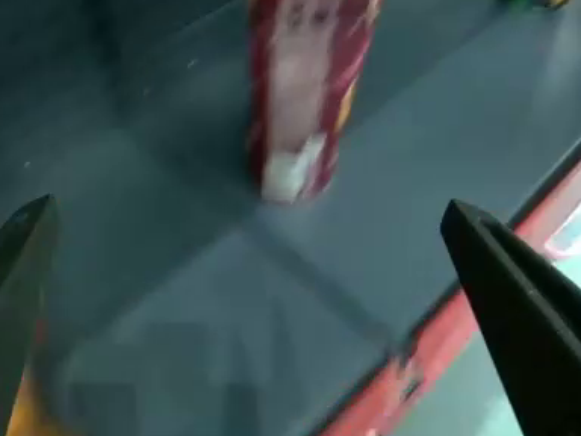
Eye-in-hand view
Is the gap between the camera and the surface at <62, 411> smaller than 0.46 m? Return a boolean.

True

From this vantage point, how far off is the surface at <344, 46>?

0.287 m

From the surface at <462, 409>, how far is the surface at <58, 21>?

1.205 m

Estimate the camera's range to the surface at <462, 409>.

1.226 m

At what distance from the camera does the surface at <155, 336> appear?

0.312 m

